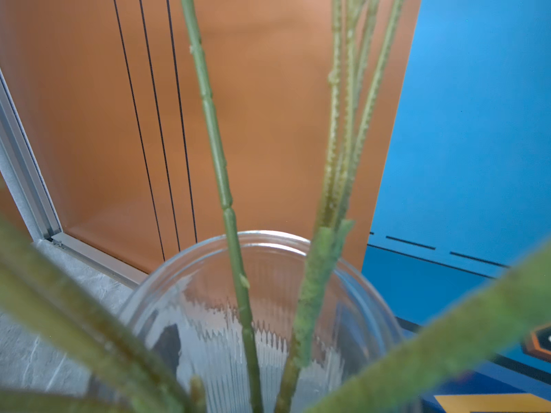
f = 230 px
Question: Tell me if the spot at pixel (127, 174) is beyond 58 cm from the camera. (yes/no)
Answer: No

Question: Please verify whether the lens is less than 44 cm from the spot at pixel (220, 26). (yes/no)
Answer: Yes

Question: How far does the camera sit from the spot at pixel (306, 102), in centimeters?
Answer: About 18.7 cm

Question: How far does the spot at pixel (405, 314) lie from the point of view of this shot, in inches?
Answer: About 8.8 in

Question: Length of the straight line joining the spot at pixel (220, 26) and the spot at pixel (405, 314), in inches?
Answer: About 11.4 in

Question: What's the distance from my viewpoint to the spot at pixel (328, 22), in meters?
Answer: About 0.161 m

